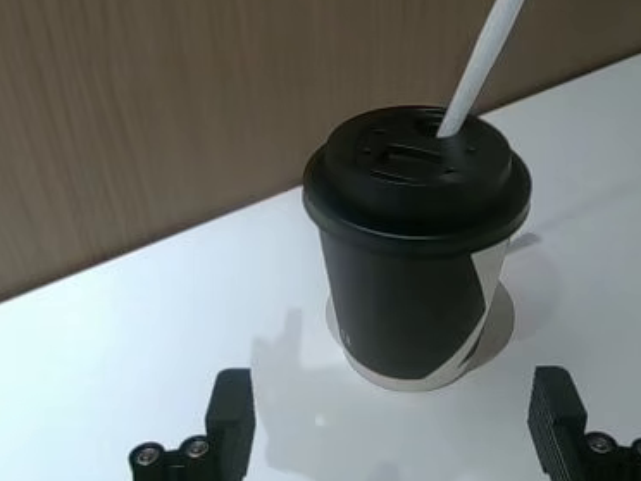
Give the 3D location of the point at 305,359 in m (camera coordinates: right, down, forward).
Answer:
(-0.007, 0.057, 0.324)

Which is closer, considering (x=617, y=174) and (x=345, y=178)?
(x=345, y=178)

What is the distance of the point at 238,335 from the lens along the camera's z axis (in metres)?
0.340

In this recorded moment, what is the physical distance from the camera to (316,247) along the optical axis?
39.4 cm

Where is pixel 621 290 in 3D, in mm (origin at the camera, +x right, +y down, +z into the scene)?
(160, 27, 350)

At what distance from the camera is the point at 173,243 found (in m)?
0.405

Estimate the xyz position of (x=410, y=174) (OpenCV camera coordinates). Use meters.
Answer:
(0.033, -0.024, 0.248)

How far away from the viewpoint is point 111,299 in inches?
14.47

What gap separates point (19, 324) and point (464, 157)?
9.49 inches

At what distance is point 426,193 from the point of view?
0.241 metres

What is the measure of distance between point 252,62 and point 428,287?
0.192 meters

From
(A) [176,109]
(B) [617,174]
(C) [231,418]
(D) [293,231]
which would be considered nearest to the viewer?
(C) [231,418]

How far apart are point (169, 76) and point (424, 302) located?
190 millimetres

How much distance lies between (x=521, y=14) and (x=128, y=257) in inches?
12.94

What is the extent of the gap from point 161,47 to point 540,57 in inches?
12.57

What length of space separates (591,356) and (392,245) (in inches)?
5.41

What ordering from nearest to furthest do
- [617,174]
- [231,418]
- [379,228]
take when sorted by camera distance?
[231,418]
[379,228]
[617,174]

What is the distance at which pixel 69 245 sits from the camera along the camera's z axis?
0.376 metres

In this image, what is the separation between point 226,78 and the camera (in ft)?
1.252

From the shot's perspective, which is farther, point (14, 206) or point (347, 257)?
point (14, 206)

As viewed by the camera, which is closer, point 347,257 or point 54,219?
point 347,257

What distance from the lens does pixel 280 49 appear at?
1.286 feet

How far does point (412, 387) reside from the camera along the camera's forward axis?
0.301 meters
